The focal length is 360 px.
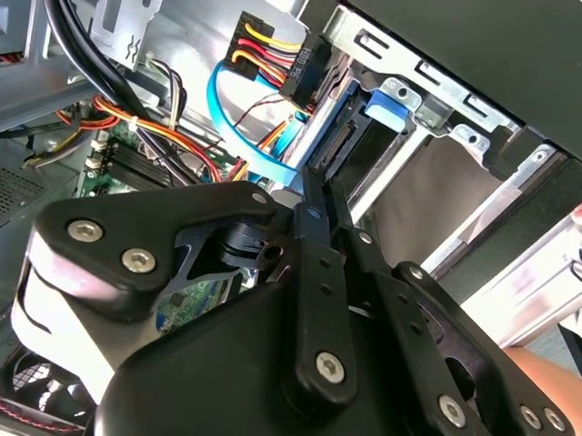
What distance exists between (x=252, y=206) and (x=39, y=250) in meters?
0.055

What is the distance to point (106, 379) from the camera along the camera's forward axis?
62 millimetres

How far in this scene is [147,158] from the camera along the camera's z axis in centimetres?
31.7

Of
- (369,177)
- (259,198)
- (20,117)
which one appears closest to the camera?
(259,198)

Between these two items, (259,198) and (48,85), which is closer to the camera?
(259,198)

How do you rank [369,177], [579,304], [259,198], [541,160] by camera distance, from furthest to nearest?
[579,304] > [369,177] > [541,160] > [259,198]

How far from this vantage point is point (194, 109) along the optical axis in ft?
1.027

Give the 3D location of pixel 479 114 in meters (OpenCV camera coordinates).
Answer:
(0.070, -0.037, 0.132)

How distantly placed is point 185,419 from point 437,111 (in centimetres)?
14.0

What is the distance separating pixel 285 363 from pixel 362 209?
116 mm

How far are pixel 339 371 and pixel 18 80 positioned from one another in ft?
0.742

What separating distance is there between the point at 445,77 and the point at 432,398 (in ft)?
0.345

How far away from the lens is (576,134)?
127 millimetres

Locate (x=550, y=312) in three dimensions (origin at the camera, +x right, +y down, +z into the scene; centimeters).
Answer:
(28.3, 10.5, 38.7)

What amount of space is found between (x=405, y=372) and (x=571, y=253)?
368mm

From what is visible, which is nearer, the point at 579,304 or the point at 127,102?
the point at 127,102

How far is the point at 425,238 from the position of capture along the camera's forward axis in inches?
8.66

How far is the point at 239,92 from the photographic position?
0.300 meters

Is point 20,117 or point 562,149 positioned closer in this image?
point 562,149

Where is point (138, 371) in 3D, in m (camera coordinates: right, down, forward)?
(-0.024, 0.025, 0.057)

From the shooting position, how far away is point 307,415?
6.2 cm

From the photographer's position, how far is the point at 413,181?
28.0 cm

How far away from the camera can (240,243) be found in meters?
0.112
